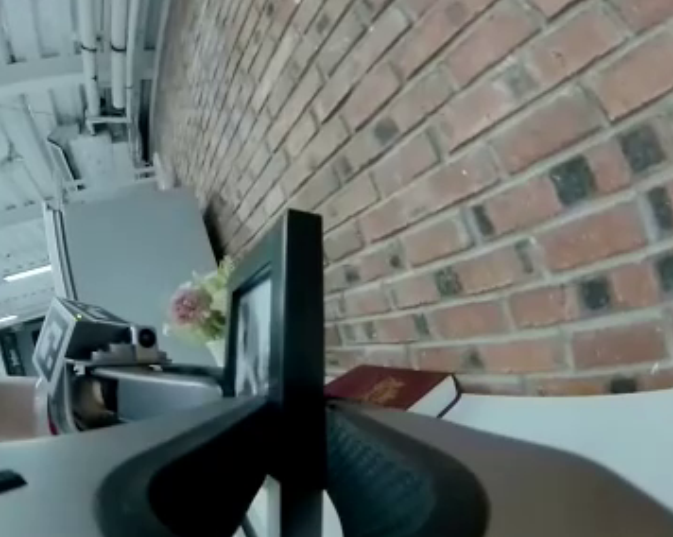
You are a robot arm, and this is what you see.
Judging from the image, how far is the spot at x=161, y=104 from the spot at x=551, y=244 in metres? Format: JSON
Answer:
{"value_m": 1.99}
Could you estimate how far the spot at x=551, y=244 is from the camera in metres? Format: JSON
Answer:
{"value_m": 0.28}
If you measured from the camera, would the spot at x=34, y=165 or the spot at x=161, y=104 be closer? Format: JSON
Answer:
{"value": "spot at x=161, y=104"}
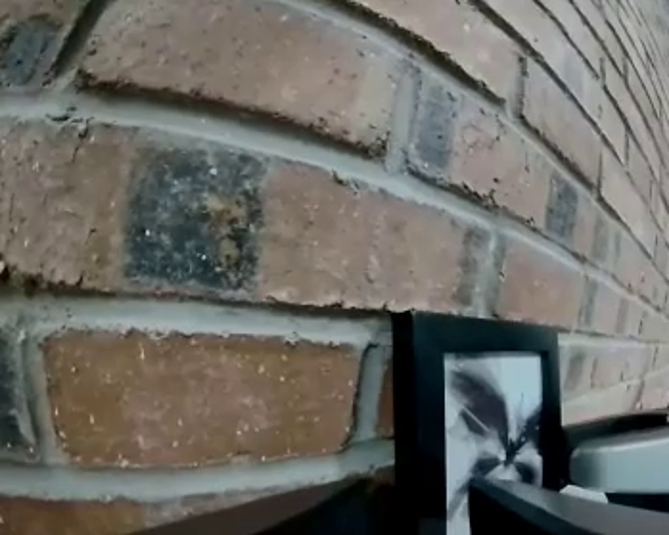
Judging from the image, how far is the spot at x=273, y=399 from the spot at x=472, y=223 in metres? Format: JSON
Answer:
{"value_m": 0.11}
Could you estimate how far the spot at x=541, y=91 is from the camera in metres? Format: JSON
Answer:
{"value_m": 0.14}
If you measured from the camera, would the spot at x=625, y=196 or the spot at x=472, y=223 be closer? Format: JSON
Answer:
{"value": "spot at x=472, y=223"}
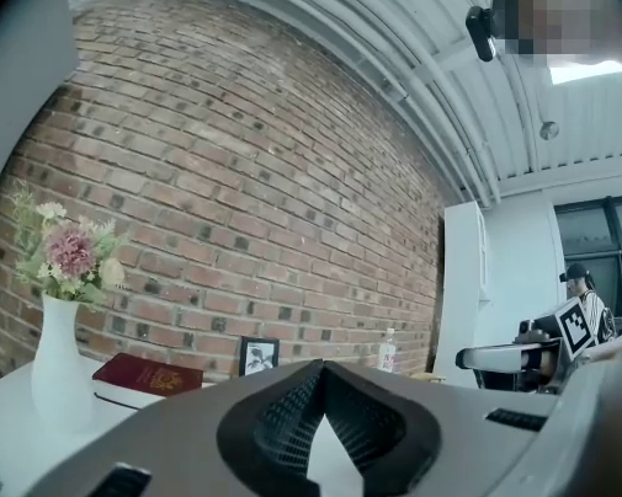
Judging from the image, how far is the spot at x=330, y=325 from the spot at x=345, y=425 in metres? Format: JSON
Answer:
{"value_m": 0.62}
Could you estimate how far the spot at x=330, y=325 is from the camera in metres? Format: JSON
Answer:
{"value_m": 0.66}
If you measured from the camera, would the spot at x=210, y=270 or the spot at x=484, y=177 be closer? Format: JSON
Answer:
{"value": "spot at x=210, y=270"}
